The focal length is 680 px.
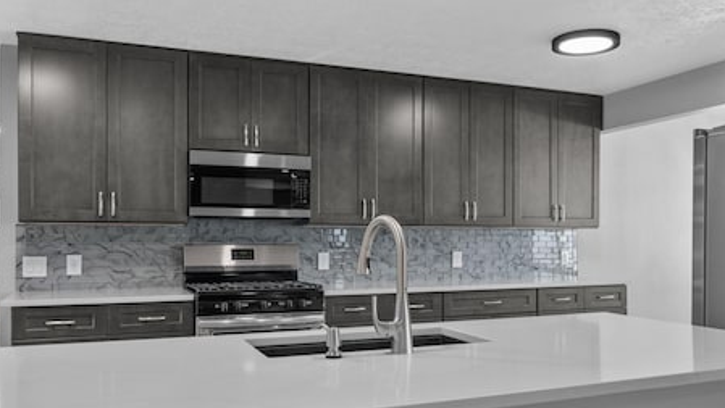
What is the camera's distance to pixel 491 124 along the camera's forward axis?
4.94m

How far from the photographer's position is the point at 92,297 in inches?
149

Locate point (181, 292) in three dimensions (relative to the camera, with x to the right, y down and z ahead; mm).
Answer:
(-1054, 520, 4041)

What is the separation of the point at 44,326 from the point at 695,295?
366 cm

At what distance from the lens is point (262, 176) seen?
4266 millimetres

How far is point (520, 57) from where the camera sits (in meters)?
4.23

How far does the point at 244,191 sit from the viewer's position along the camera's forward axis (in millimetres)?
4229

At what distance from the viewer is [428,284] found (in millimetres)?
5062

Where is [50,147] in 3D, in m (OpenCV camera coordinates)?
(-1.70, -0.31, 3.84)

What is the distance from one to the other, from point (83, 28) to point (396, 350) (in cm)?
266

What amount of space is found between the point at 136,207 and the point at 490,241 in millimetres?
2715

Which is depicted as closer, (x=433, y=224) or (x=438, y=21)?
(x=438, y=21)

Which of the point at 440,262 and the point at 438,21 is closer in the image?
the point at 438,21

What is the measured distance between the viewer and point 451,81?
4818 millimetres

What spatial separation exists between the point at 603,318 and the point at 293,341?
126 centimetres

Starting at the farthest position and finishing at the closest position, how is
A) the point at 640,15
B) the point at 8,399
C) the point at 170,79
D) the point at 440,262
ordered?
the point at 440,262 → the point at 170,79 → the point at 640,15 → the point at 8,399

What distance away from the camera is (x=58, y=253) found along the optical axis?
13.9 ft

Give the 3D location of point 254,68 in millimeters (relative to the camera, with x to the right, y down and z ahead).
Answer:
(-661, -831, 4259)

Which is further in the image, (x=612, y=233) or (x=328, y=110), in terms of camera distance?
(x=612, y=233)

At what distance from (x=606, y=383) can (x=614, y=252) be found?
4285 millimetres

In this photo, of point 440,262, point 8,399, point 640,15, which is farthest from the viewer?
point 440,262

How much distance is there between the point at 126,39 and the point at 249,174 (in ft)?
3.35

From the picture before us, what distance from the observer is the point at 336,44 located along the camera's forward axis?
13.1ft
